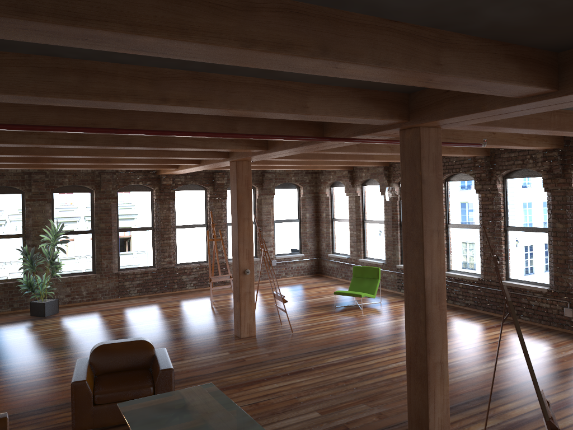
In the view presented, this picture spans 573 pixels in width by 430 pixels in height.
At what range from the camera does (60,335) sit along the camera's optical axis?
914 cm

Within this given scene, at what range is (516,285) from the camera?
9272 mm

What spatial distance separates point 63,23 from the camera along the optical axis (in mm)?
1892

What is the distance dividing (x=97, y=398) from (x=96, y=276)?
285 inches

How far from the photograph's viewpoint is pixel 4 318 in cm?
1055

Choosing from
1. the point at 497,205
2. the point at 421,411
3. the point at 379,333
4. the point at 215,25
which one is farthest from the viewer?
the point at 497,205

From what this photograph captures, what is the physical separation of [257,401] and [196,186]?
27.1ft

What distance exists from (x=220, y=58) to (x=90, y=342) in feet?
25.0

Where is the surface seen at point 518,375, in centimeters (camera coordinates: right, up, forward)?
(305, -242, 652)

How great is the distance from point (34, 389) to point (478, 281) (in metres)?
8.04

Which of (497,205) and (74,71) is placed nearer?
(74,71)

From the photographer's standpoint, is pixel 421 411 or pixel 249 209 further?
pixel 249 209

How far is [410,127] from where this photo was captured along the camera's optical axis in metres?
4.83

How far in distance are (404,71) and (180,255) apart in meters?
11.2

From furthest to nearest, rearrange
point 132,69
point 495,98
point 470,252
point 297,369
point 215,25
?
point 470,252 → point 297,369 → point 495,98 → point 132,69 → point 215,25

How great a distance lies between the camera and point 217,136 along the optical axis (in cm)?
463

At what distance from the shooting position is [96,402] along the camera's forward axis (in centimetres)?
526

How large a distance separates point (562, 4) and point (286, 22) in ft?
4.70

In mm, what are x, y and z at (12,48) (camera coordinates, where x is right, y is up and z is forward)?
(-1668, 874, 3018)

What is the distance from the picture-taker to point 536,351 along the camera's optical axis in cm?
746

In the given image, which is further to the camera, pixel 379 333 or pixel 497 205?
pixel 497 205

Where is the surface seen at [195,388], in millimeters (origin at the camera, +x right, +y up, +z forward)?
(-907, -1949, 4913)

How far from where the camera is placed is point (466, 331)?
8.66m
